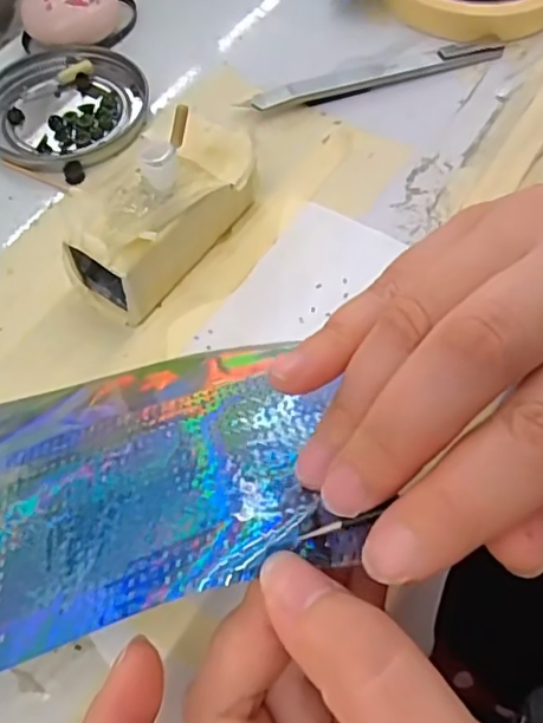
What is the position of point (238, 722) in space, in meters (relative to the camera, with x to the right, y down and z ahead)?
(-0.008, 0.082, 0.158)

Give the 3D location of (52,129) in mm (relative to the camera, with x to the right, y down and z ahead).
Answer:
(-102, -108, 299)

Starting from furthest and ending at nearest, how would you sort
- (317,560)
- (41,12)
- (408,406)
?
1. (41,12)
2. (317,560)
3. (408,406)

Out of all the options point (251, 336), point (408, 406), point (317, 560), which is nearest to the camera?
point (408, 406)

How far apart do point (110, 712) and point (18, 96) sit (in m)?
0.28

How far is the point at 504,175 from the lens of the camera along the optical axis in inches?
11.28

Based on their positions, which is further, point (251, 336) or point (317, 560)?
point (251, 336)

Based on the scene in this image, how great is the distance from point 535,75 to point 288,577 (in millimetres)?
275

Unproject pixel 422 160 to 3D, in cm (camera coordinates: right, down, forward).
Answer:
(6.6, -8.8, 29.2)

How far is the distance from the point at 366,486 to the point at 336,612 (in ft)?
0.09

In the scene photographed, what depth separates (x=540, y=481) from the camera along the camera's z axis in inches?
5.18

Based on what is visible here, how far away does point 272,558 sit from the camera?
0.16m

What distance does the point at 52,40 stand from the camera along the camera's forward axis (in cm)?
32.2

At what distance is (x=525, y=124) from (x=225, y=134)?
0.458 feet

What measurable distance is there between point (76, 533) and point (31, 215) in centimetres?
15.4

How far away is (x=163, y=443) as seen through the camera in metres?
0.20

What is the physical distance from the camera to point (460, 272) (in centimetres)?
15.3

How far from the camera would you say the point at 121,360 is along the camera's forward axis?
242 mm

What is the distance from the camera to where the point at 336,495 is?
0.15 meters

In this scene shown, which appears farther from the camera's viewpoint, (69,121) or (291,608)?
(69,121)

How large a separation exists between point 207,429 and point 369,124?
18.0cm

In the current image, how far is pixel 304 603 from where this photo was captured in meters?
0.15

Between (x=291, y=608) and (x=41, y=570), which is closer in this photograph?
(x=291, y=608)
